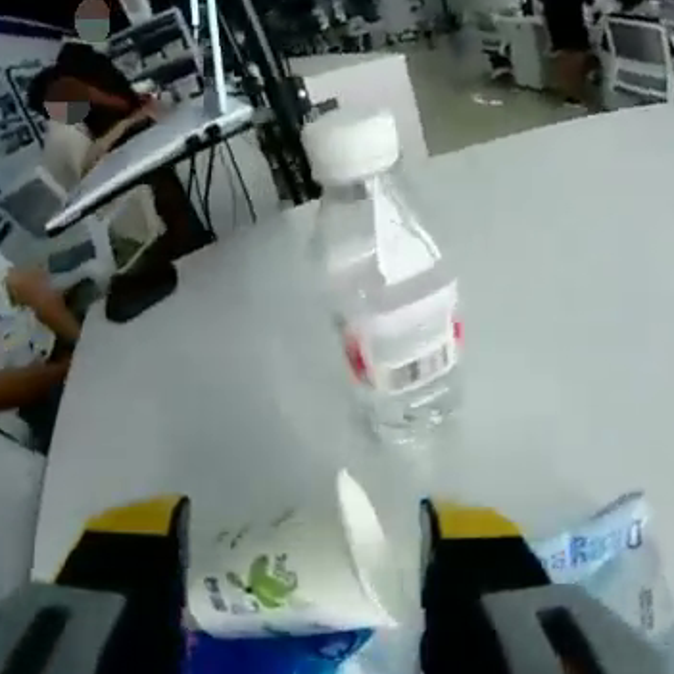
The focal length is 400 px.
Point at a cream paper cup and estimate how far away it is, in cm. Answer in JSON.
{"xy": [300, 571], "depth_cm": 12.7}
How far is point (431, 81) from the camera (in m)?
3.59
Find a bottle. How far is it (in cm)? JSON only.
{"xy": [388, 283], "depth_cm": 13.9}
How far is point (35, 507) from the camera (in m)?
0.27
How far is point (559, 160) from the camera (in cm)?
40.0
